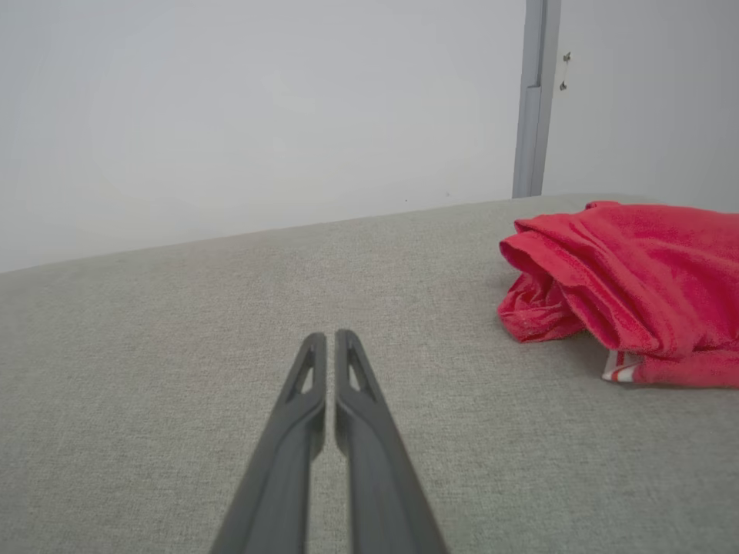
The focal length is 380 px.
The segment joining the garment at (660, 284) and the spot at pixel (560, 201) has a length of 0.243 metres.
The distance between the lens and the garment at (660, 284) is 0.229 metres.
Between the spot at pixel (431, 325) and the spot at pixel (86, 37), the more distant from the lens is the spot at pixel (86, 37).
The camera's distance to the spot at pixel (84, 520) comes out to 0.179 metres.
Of the pair the spot at pixel (369, 151) and the spot at pixel (560, 201), the one farther out is the spot at pixel (369, 151).
The camera sees the spot at pixel (551, 133) at a depth of 0.647 metres.
The photo places the spot at pixel (600, 275) at a depth of 0.235 metres.
